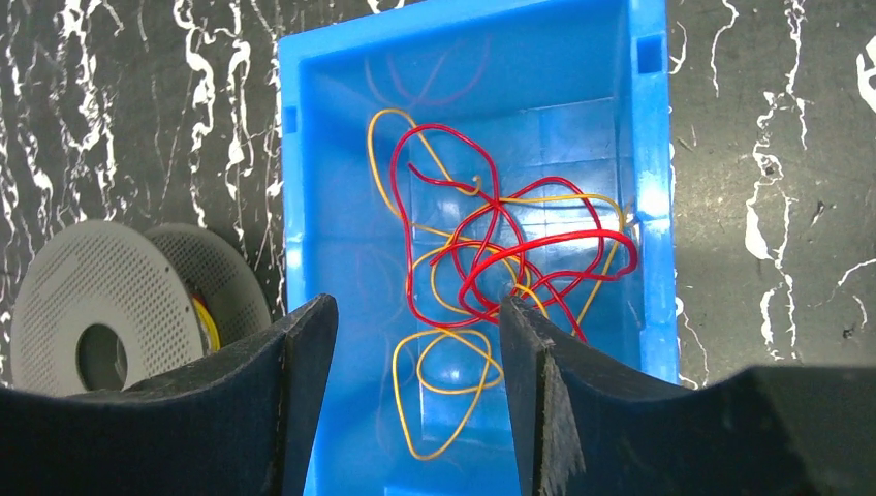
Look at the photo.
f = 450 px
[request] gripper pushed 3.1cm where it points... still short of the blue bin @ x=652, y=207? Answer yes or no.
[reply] no
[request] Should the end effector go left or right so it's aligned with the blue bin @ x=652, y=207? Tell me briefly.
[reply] In this image, the blue bin @ x=652, y=207 sits on the gripper's right.
